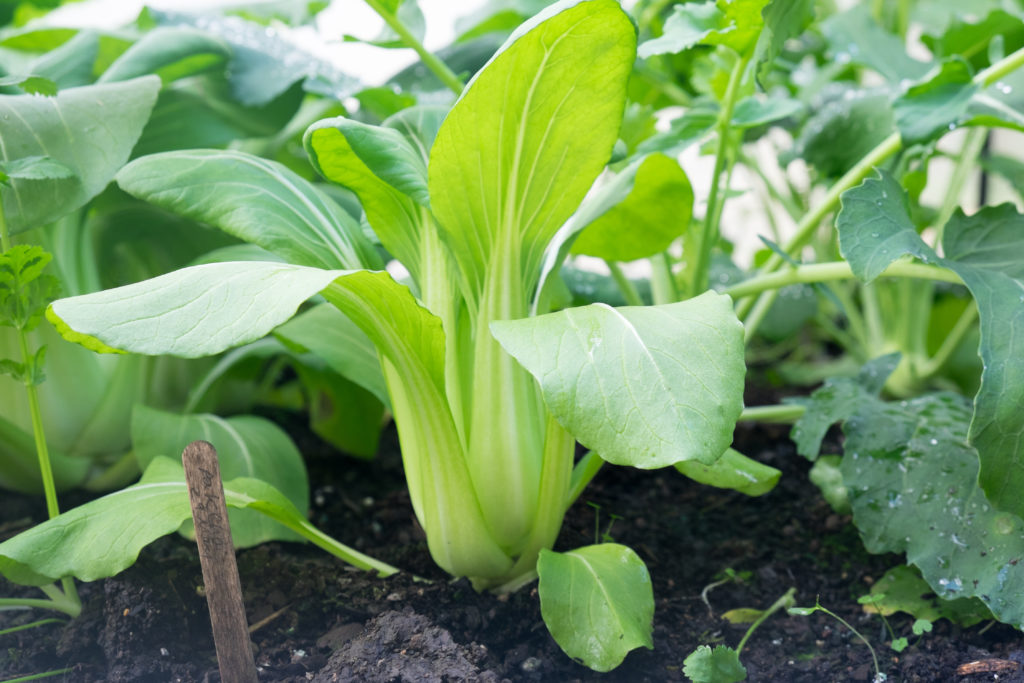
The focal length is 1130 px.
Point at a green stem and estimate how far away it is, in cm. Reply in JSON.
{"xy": [716, 177], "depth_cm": 56.2}
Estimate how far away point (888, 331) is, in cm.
77.1
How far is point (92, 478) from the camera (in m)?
0.575
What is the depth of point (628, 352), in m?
0.383
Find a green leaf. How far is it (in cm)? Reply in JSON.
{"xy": [189, 308], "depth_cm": 36.4}
